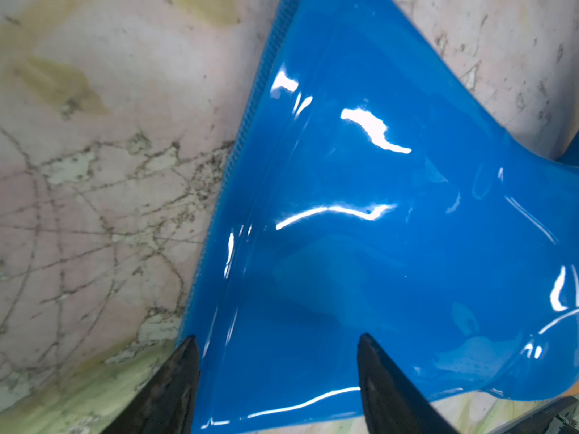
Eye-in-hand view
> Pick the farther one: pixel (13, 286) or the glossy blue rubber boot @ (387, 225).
My answer is the glossy blue rubber boot @ (387, 225).
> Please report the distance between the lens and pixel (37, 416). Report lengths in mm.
About 83 millimetres from the camera.
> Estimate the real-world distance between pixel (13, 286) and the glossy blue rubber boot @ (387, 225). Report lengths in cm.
It comes to 14.2 centimetres.
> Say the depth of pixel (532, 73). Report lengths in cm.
Roughly 16.6 centimetres from the viewpoint.
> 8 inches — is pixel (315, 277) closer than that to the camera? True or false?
true
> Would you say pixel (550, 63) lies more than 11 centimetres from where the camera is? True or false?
true
